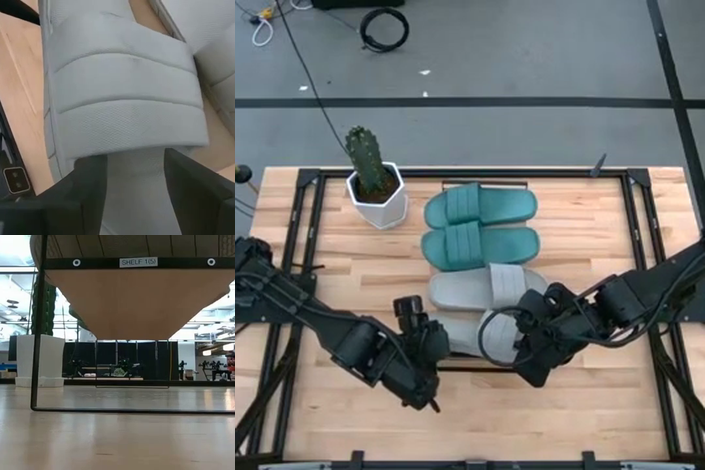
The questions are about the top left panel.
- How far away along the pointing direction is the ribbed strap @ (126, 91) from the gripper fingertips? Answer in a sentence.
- The forward distance from the fingertips along the gripper's axis to the ribbed strap @ (126, 91) is 6mm.
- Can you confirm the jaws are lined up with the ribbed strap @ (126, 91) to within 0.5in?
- no
